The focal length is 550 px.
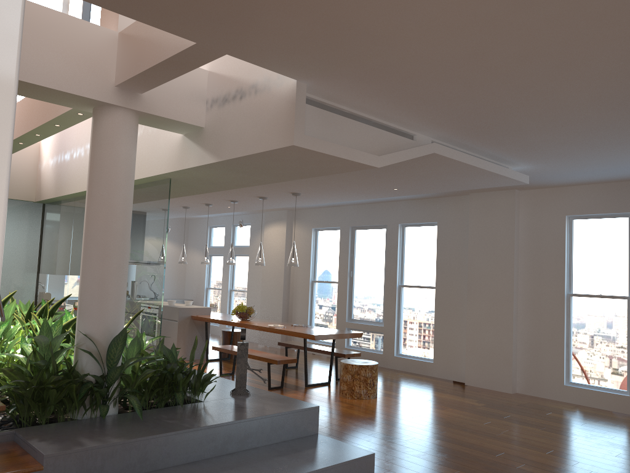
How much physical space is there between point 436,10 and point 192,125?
237 centimetres

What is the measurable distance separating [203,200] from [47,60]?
4.97 meters

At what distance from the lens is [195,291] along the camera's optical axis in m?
13.2

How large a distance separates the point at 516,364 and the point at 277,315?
15.9 feet

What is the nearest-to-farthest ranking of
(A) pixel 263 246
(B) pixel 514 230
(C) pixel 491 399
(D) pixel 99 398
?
1. (D) pixel 99 398
2. (C) pixel 491 399
3. (B) pixel 514 230
4. (A) pixel 263 246

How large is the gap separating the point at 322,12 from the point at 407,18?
16.8 inches

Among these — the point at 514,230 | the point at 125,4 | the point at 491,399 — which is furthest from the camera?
the point at 514,230

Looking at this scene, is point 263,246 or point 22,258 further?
point 263,246

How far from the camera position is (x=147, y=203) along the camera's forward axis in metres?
5.39

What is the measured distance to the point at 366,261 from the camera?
943 cm

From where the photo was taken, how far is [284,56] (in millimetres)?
3255

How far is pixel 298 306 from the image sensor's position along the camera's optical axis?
413 inches

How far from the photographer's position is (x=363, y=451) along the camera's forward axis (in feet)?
13.1

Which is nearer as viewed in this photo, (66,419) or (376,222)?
(66,419)

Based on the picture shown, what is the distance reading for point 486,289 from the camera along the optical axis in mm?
7531

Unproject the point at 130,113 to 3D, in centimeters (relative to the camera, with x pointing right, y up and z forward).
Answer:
(-136, 91, 404)

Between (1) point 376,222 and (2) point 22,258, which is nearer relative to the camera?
(2) point 22,258

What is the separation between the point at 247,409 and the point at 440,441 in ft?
5.99

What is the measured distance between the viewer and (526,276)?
7.27m

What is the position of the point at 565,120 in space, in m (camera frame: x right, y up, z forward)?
(1.95, 0.90, 4.24)

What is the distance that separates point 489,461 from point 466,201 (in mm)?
4415

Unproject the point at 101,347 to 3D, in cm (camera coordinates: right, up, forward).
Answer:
(-151, -78, 385)

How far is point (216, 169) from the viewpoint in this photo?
4.56 metres
